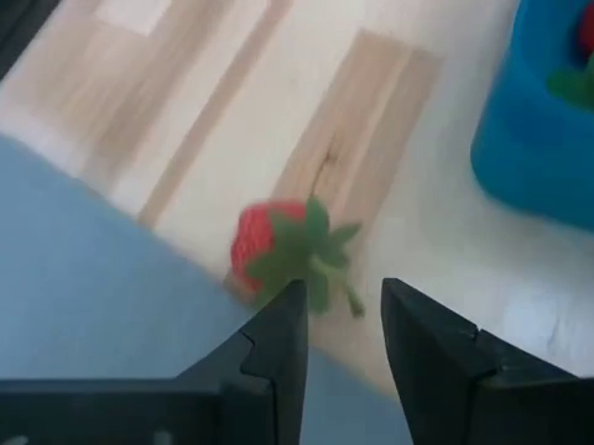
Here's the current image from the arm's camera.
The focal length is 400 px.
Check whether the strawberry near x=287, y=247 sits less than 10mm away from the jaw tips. no
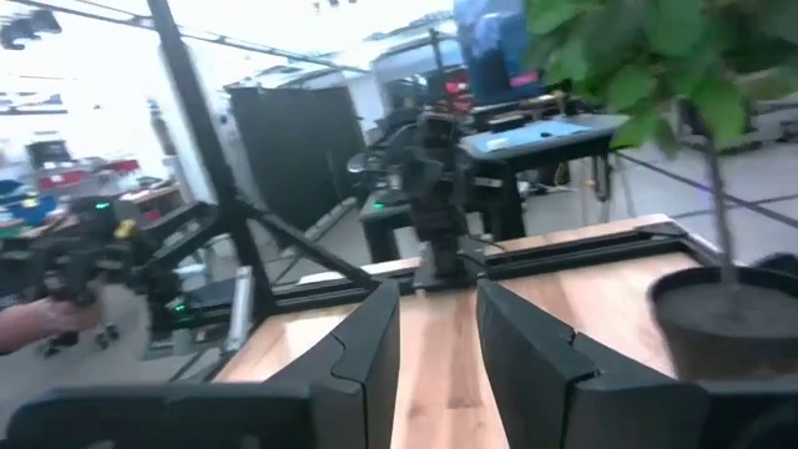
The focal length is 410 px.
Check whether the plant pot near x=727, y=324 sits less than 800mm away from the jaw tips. yes
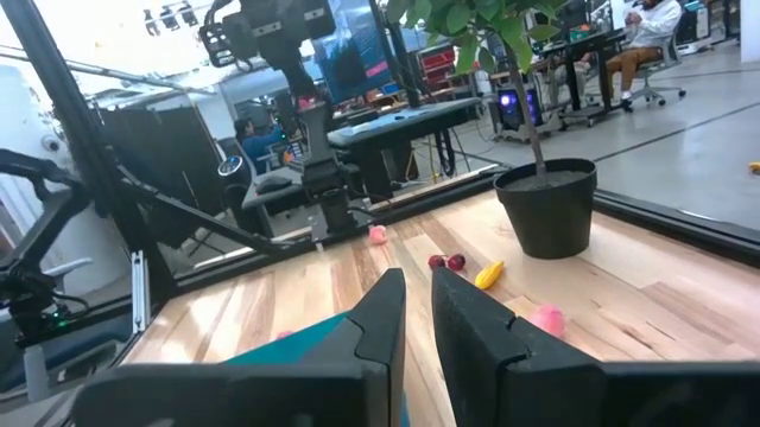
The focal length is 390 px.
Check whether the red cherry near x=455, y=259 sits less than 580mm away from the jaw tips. yes
